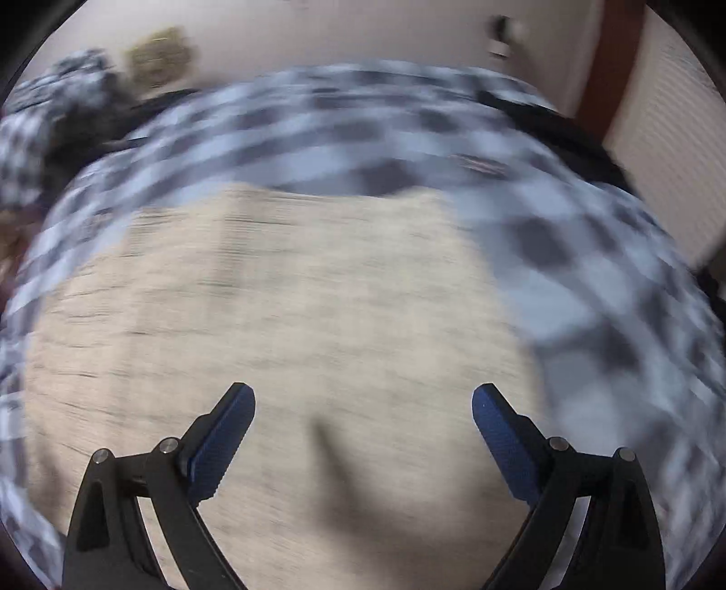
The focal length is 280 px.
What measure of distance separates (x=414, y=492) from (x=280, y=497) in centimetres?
8.6

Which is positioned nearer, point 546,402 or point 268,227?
point 546,402

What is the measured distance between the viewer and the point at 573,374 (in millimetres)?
195

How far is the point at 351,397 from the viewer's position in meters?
0.182

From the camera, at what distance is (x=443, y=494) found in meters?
0.151

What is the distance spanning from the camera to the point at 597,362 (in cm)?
20.1

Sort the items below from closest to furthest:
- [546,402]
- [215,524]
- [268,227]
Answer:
[215,524]
[546,402]
[268,227]

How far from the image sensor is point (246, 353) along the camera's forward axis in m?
0.194

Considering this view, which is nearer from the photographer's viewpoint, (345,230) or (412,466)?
(412,466)

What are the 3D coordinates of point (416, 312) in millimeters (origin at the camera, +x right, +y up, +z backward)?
(41, -2, -219)

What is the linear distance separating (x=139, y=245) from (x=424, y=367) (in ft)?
1.131

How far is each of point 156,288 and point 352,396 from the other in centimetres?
22.2

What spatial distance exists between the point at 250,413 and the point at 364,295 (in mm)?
141

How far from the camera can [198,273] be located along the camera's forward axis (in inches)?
9.12

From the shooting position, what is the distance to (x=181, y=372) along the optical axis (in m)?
0.184

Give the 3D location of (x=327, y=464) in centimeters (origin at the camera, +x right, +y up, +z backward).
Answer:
(-2.3, -9.8, -15.8)

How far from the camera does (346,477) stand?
6.07 inches

